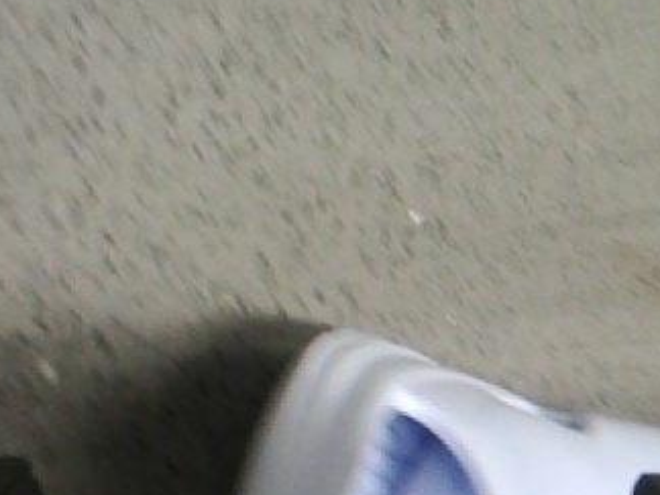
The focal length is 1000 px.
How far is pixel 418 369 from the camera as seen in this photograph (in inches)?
6.81

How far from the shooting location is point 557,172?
309 mm

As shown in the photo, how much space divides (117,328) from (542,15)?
20.1 cm

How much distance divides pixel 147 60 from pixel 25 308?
0.05 metres

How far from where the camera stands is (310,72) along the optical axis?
21.7 centimetres

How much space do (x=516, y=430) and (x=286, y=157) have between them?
7.4 cm

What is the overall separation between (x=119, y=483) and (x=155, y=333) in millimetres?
26

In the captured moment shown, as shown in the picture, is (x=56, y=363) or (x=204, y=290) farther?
(x=204, y=290)

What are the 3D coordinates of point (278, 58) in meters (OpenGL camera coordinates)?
(-0.011, 0.039, -0.209)

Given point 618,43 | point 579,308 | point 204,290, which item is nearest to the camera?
point 204,290

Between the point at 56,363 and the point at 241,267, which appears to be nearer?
the point at 56,363

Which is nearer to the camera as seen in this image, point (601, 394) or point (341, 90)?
point (341, 90)

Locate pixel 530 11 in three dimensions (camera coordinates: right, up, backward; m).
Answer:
(0.062, 0.073, -0.309)

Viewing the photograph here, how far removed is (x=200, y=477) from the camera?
0.18 m

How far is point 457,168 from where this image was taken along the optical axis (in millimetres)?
262

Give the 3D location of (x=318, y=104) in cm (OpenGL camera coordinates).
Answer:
(-0.2, 3.1, -21.8)

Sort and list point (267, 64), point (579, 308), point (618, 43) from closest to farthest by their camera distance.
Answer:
point (267, 64)
point (579, 308)
point (618, 43)

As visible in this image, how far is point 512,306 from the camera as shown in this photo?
0.901 feet

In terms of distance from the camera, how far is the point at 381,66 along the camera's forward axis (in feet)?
0.79

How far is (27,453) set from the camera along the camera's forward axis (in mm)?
150

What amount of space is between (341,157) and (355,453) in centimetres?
8.5

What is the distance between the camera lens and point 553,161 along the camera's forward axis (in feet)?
1.01

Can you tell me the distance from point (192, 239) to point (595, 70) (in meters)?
0.21
